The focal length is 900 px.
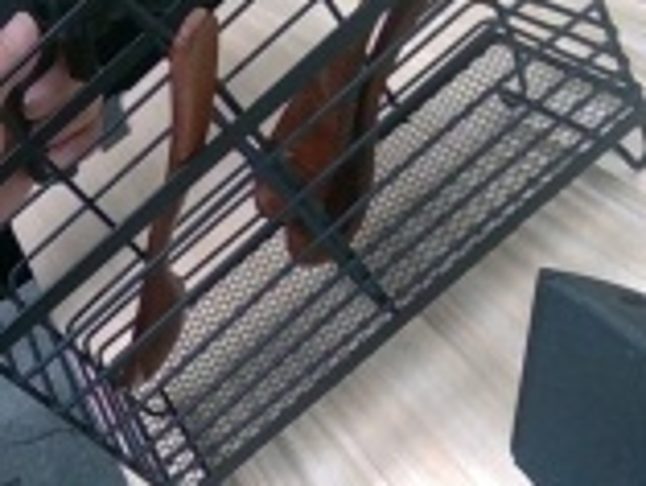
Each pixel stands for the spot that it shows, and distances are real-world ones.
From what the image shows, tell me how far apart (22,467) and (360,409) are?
1163 millimetres

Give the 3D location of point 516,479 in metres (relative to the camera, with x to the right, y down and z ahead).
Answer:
(0.056, 0.071, 0.285)

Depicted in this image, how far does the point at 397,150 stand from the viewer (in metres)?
0.397

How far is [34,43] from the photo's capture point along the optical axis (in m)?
0.320

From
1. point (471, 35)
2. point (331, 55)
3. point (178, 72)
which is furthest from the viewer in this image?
point (471, 35)

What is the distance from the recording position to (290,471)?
12.73 inches

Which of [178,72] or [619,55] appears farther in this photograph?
[619,55]

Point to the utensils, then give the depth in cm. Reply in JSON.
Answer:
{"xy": [195, 76], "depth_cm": 21.1}

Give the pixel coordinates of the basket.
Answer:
(368,236)

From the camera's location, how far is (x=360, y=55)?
27.2 cm

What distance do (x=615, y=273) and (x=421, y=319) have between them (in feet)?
0.216

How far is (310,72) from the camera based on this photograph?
0.234 metres

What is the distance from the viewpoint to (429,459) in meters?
0.302

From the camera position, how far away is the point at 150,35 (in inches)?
11.71

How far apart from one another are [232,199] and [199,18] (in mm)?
216

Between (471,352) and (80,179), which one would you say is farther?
(80,179)

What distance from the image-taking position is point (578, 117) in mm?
355

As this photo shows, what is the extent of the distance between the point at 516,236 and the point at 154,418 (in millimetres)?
155

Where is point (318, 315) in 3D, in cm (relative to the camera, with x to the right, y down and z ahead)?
(-0.3, 2.8, 35.6)
